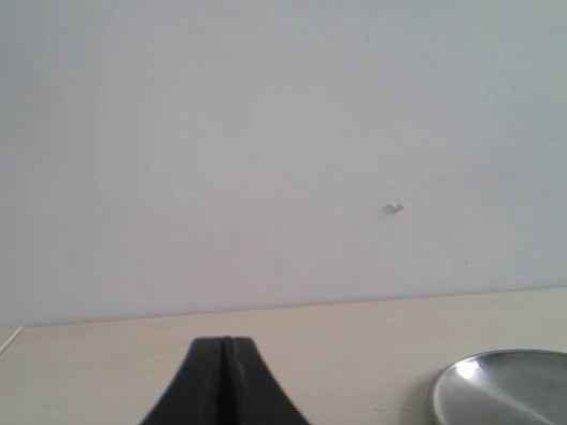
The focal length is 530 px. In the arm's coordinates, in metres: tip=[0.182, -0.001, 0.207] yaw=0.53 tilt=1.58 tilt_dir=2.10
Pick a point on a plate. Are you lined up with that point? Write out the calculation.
Plate: at (498, 402)
Spot straight below the gripper: below the image
Offset right in the image ≈ 0.211 m
Offset up in the image ≈ 0.281 m
Image right, in the arm's axes = (cos(yaw), sin(yaw)) = (cos(0.53), sin(0.53)) = (0.863, 0.506)
Image up, in the arm's axes = (-sin(yaw), cos(yaw)) = (-0.506, 0.863)
Move = offset right × image right + offset up × image up = 0.211 × (0.863, 0.506) + 0.281 × (-0.506, 0.863) = (0.040, 0.349) m
Target = tip + move = (0.182, -0.001) + (0.040, 0.349) = (0.222, 0.348) m
Length of the move = √(0.040² + 0.349²) = 0.351 m
Lined up (within 0.02 m)? 0.351 ≥ 0.02, so no
